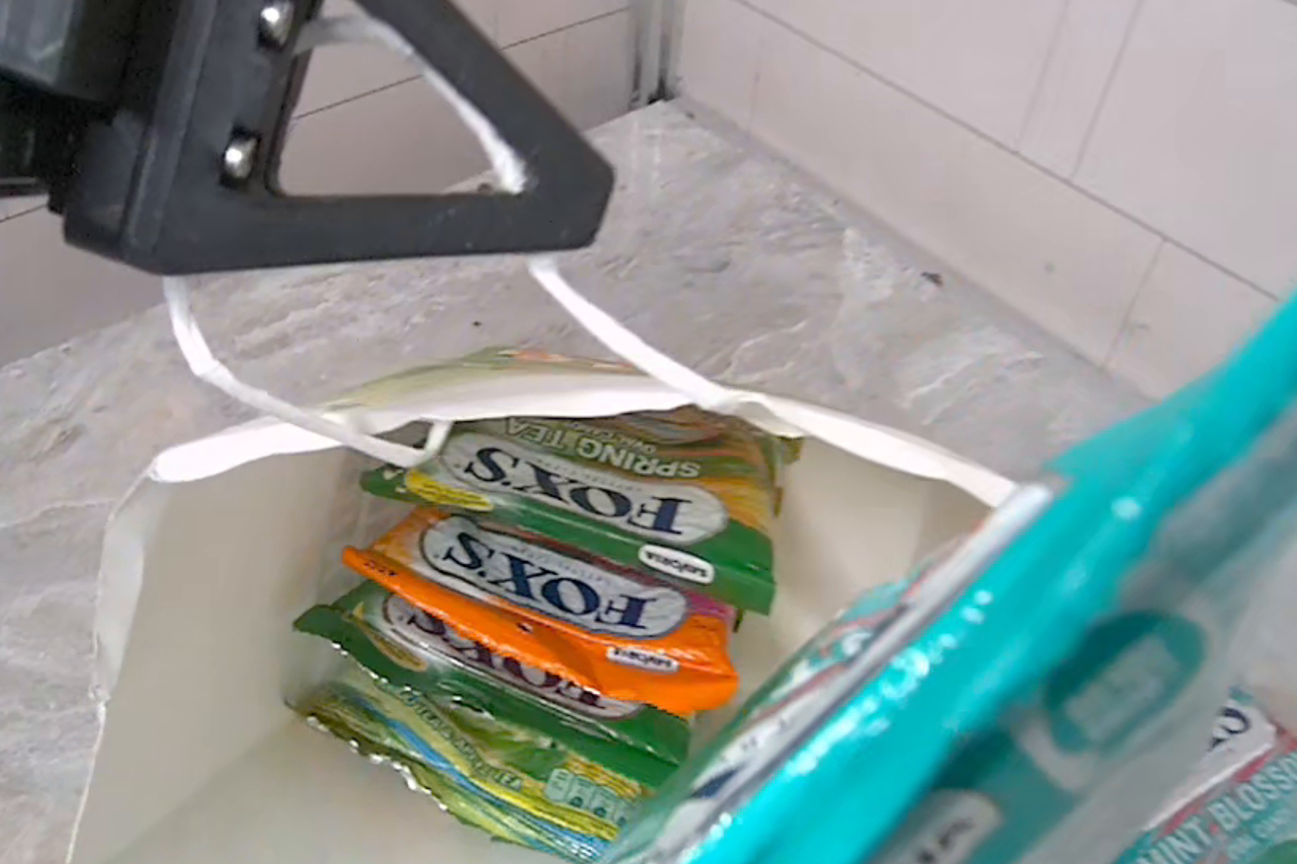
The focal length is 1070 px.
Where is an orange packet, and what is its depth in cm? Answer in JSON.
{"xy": [610, 626], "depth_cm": 33.9}
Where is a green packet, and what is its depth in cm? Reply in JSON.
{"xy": [388, 634], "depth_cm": 34.7}
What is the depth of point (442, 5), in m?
0.172
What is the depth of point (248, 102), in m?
0.167
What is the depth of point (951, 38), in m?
0.583
